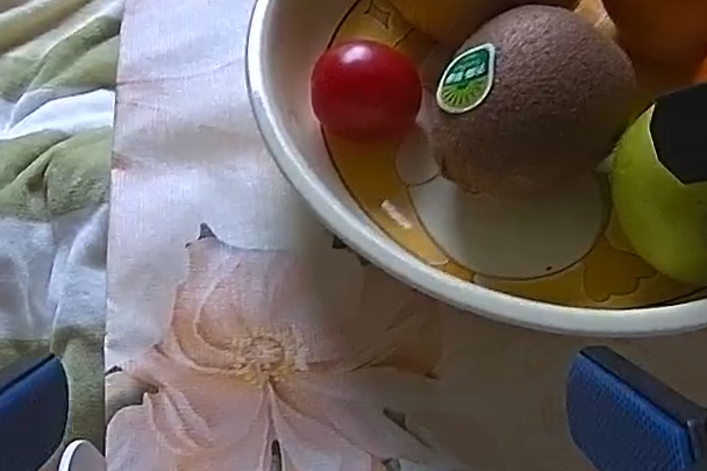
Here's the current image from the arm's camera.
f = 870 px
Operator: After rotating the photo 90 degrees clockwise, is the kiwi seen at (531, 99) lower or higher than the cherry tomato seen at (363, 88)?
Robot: Lower.
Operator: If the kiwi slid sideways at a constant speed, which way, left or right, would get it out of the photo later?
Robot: Left.
